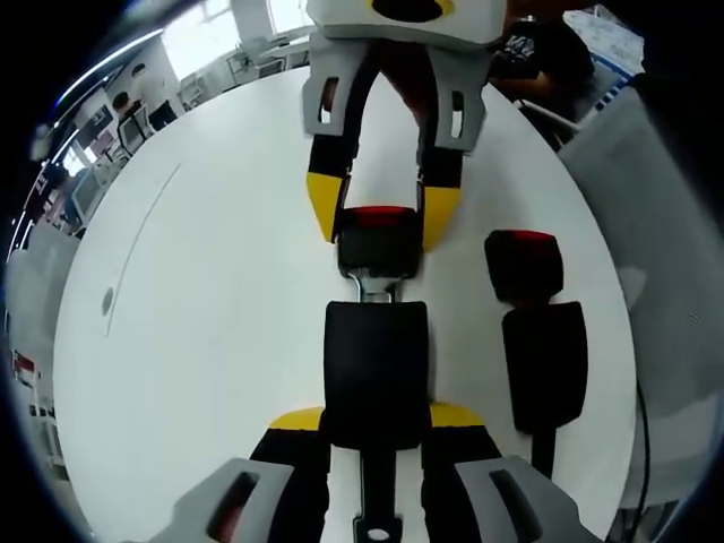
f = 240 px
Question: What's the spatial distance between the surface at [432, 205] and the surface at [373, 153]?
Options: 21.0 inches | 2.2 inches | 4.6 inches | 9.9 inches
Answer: 4.6 inches

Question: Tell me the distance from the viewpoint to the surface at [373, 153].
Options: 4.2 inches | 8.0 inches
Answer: 8.0 inches

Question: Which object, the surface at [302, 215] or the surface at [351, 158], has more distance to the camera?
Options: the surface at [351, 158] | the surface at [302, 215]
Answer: the surface at [302, 215]

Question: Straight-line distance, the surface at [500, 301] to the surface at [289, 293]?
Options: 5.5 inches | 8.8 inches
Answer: 5.5 inches

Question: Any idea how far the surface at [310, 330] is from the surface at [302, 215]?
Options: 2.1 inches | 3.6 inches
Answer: 3.6 inches

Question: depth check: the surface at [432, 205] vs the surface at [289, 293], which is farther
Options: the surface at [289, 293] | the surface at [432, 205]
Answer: the surface at [289, 293]

